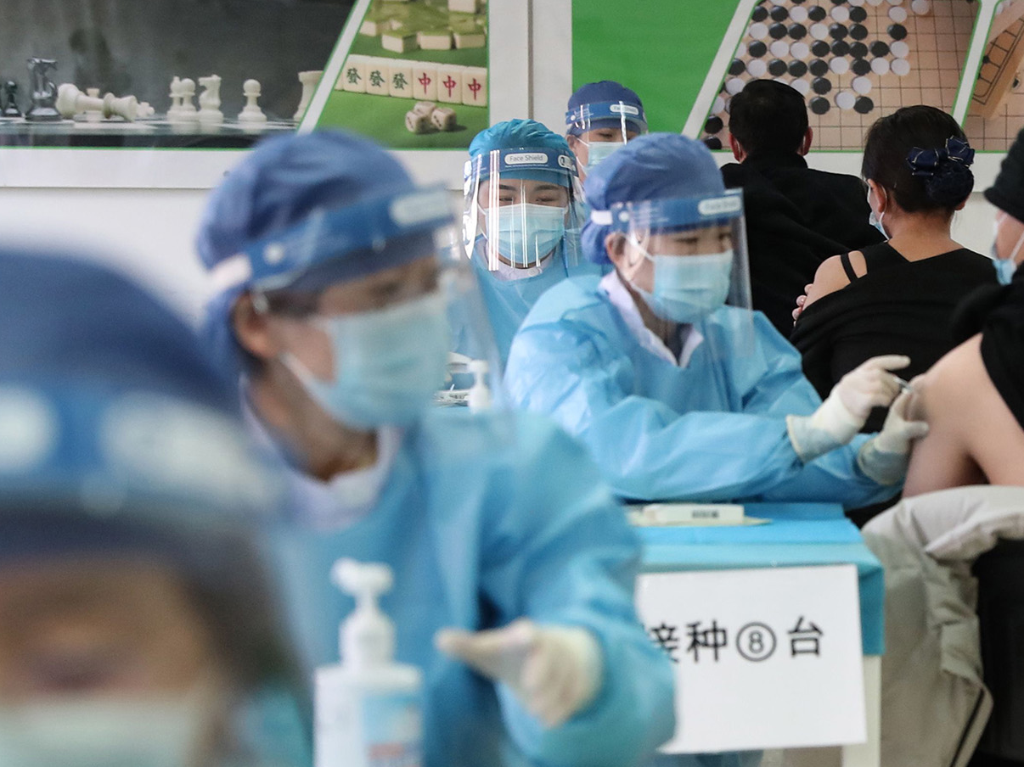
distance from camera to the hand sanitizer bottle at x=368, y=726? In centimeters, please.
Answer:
215.7 centimeters.
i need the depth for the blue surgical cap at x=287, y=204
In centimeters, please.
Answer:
247.4 centimeters.
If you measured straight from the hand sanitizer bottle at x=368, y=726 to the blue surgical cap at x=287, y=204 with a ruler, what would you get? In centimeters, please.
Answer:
57.6 centimeters.
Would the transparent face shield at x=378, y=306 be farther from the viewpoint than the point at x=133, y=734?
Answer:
Yes.
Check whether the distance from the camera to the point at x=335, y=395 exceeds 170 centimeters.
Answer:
Yes.
